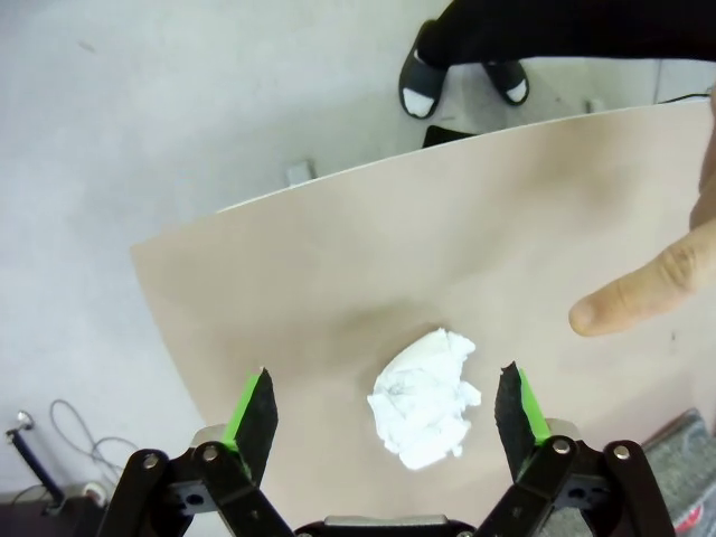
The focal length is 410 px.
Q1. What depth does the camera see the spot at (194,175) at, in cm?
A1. 98 centimeters.

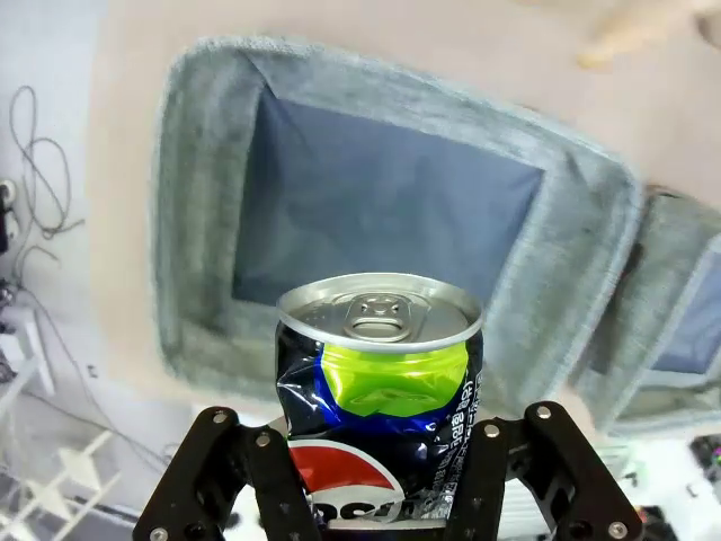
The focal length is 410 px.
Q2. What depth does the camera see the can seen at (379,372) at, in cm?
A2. 10 centimeters.

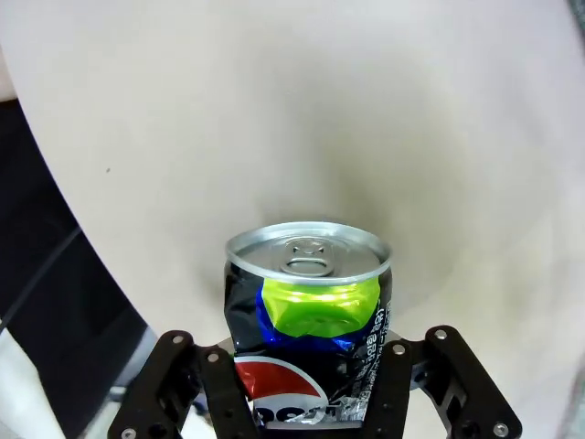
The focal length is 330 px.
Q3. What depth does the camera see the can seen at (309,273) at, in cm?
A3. 10 centimeters.

